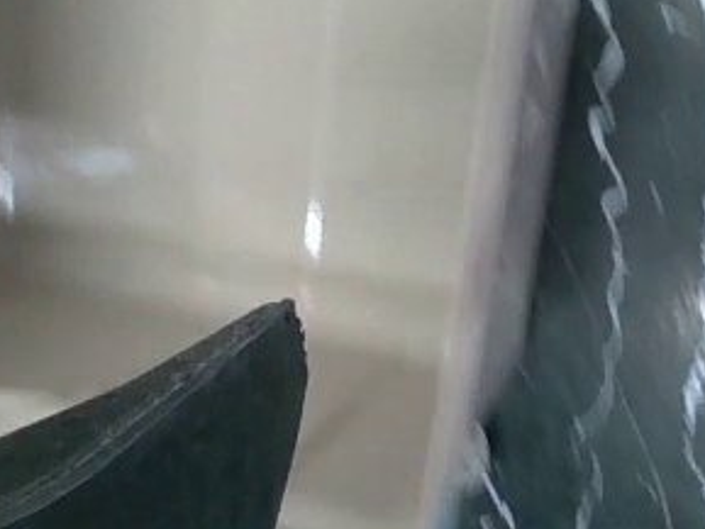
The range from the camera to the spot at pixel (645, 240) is 29.7 centimetres.
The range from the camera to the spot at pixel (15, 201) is 38.6 centimetres.
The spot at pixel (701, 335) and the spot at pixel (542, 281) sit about 5.0 centimetres from each other.
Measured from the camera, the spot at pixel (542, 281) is 31.3 centimetres away.
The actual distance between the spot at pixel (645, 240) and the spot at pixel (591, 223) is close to 1.7 centimetres.
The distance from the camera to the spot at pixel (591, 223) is 30.3 centimetres.
